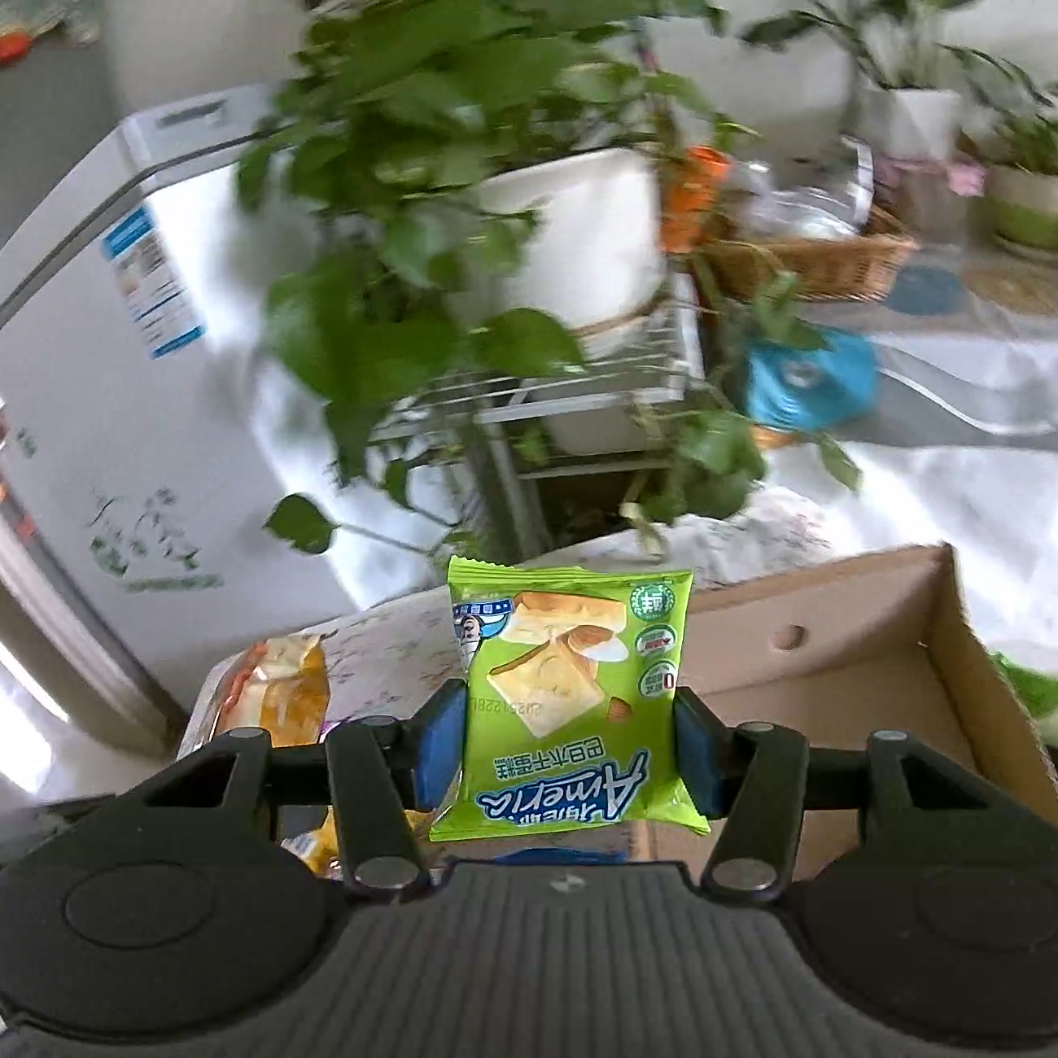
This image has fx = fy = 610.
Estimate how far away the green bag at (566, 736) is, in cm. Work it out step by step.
Physical size ~ 5.6 cm
Edge pixels: (562, 569), (569, 829)
Apparent size = sqrt((569 - 562)**2 + (829 - 569)**2) = 260 px
Depth = focal length * physical size / apparent size = 610 * 5.6 / 260 = 13.1 cm
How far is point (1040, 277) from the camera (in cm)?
42.7
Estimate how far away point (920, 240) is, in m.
0.521
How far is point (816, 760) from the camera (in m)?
0.085
